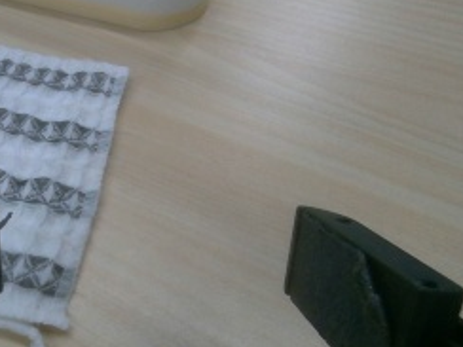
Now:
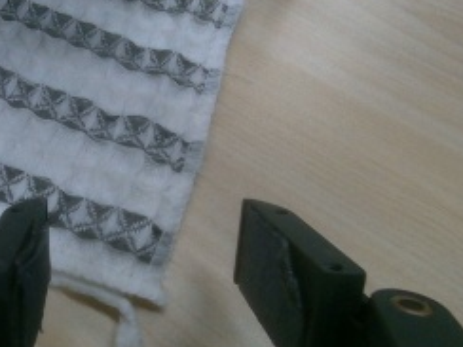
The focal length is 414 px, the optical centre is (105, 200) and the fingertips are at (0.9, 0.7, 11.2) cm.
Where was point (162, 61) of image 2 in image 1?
[62, 130]
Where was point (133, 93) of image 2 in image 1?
[39, 160]
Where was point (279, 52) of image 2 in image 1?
[167, 109]
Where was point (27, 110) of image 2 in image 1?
out of view
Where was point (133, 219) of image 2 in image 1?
[37, 261]
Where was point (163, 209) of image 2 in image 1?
[64, 250]
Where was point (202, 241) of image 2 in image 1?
[99, 272]
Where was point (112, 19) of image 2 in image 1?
[22, 103]
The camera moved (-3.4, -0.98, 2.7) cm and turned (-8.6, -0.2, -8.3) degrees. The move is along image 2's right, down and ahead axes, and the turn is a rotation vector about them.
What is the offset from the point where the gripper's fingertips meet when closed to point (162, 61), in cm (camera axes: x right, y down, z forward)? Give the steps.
Same point in image 1: (62, 130)
Lens distortion: small
With the camera's turn undone = (62, 130) rotated by (8.6, 0.2, 8.3) degrees = (77, 58)
Disparity in x = 77 - 162 = -85 px
Pixels from centre = 77 - 105 = -28 px
Depth = (focal length * move right - pixels from centre * move ahead) / disparity = (414 * (-3.4) - (-28) * 2.7) / (-85) = (-1407.6 - (-75.6)) / (-85) = -1332 / (-85) = 15.7 cm
Right of the camera = (x - centre x) * depth / focal length = (162 - 105) * 15.7 / 414 = 2.2 cm
Down from the camera = (y - centre y) * depth / focal length = (61 - 200) * 15.7 / 414 = -5.3 cm
From the fingertips = (right, down, depth) - fingertips = (2.2, -5.3, 15.7) - (0.9, 0.7, 11.2) = (1.3, -6.0, 4.5) cm
Between the fingers? no
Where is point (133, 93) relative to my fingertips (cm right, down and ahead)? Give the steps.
Same point in image 1: (39, 160)
Lens distortion: small
With the camera's turn undone = (39, 160) rotated by (8.6, 0.2, 8.3) degrees = (50, 87)
Disparity in x = 50 - 133 = -83 px
Pixels from centre = 50 - 105 = -55 px
Depth = (focal length * move right - pixels from centre * move ahead) / disparity = (414 * (-3.4) - (-55) * 2.7) / (-83) = (-1407.6 - (-148.5)) / (-83) = -1259.1 / (-83) = 15.2 cm
Right of the camera = (x - centre x) * depth / focal length = (133 - 105) * 15.2 / 414 = 1.0 cm
Down from the camera = (y - centre y) * depth / focal length = (93 - 200) * 15.2 / 414 = -3.9 cm
From the fingertips = (right, down, depth) - fingertips = (1.0, -3.9, 15.2) - (0.9, 0.7, 11.2) = (0.1, -4.6, 4.0) cm
Between the fingers? no
